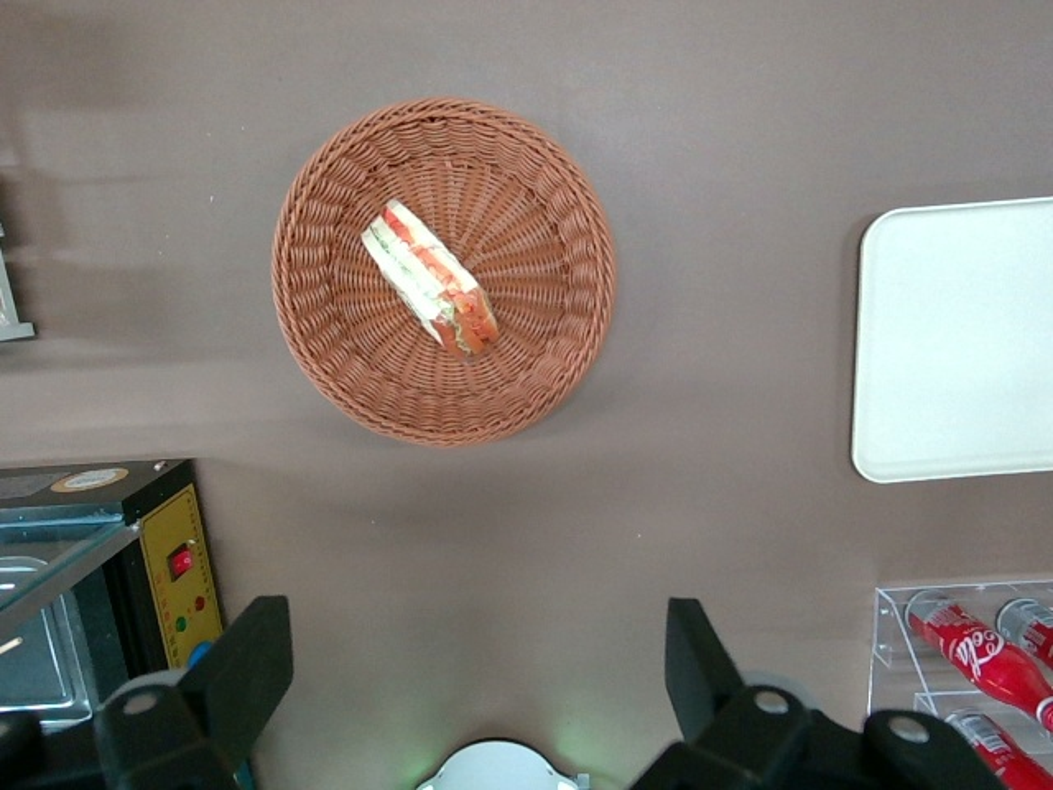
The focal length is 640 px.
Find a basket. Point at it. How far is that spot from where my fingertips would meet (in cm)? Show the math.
Where the fingertips would meet: at (483, 608), depth ≈ 16.3 cm
Basket: at (329, 339), depth ≈ 58.1 cm
Forward = object depth - fingertip depth = 58.1 - 16.3 = 41.8 cm
Right of the fingertips ≈ -17.1 cm
Down from the fingertips ≈ -11.0 cm
Straight-line distance = √(forward² + right² + down²) = √(41.8² + (-17.1)² + (-11.0)²) = 46.5 cm
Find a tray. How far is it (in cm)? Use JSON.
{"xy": [963, 339], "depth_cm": 60.8}
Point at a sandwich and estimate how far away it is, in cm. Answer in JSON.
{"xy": [433, 277], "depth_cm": 48.8}
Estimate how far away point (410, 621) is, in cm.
68.2
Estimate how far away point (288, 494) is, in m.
0.648
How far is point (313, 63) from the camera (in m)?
0.553
